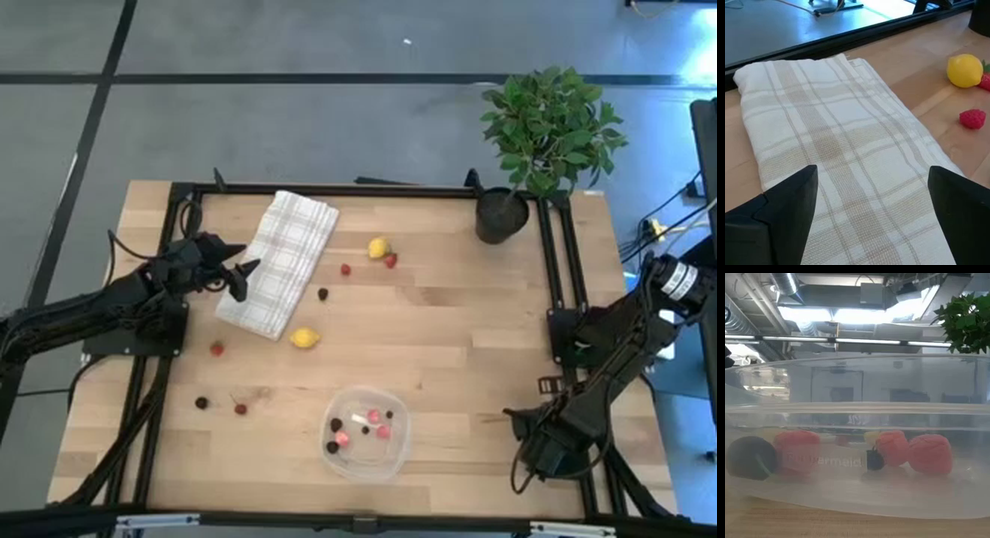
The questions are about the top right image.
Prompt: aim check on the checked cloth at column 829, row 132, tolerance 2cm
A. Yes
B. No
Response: B

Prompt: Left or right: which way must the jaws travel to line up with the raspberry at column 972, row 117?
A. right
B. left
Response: A

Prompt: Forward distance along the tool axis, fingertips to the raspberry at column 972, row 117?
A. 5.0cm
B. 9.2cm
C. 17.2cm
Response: C

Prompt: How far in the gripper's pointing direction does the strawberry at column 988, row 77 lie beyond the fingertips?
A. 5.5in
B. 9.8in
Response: B

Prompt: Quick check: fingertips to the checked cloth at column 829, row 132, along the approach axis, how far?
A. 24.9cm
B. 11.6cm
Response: B

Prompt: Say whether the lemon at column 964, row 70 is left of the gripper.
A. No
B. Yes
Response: A

